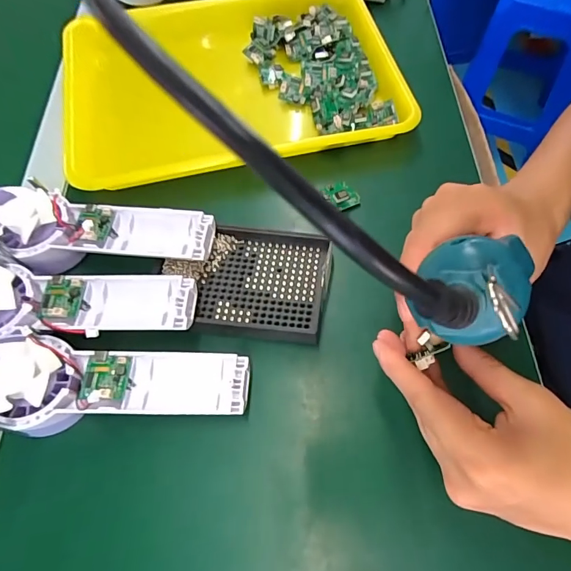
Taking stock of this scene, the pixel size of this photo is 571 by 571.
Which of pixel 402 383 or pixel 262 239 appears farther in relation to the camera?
pixel 262 239

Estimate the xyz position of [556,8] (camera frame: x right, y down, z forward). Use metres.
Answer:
(0.683, -0.693, 0.955)

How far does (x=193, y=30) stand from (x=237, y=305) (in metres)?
0.36

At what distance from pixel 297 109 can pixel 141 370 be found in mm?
308

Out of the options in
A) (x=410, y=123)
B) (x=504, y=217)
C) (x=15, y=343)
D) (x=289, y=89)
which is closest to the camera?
(x=504, y=217)

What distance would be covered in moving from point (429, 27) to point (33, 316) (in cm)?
55.8

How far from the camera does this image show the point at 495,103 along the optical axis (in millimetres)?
1362

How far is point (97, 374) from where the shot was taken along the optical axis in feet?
1.00

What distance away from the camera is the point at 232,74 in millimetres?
534

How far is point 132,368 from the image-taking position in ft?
1.02

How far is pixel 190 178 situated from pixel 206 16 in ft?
0.73

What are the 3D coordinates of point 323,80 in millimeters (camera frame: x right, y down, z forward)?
(45, -214, 434)

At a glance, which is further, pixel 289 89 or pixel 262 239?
pixel 289 89

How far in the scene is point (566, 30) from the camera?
956mm

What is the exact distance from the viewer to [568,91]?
106.1 cm

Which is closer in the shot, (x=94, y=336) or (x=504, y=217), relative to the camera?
(x=504, y=217)

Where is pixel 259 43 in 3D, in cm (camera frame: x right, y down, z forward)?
(-2.3, -27.0, 47.9)

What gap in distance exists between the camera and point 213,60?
0.52 metres

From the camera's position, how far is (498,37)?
1029mm

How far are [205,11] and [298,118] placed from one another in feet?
0.57

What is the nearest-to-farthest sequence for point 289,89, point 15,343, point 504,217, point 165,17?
point 504,217
point 15,343
point 289,89
point 165,17

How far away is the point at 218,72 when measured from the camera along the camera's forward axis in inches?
20.92

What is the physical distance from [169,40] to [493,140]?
1083 millimetres
